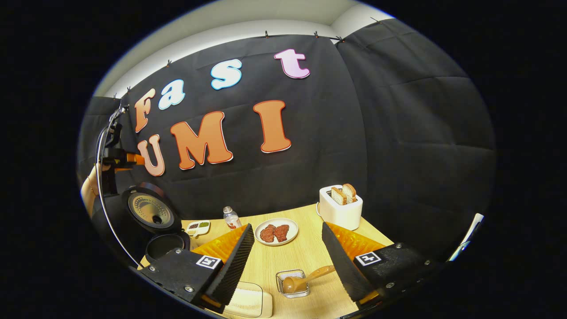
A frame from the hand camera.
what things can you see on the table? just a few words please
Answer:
toaster with bread, plate of food, shaker, small container with a brush or spatula
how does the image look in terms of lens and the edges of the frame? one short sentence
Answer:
it's a fisheye view with a bright enough scene and black all around the edges.
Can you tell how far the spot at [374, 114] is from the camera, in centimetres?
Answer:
65.8 centimeters, roughly.
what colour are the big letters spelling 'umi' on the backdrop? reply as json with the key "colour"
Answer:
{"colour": "orange"}
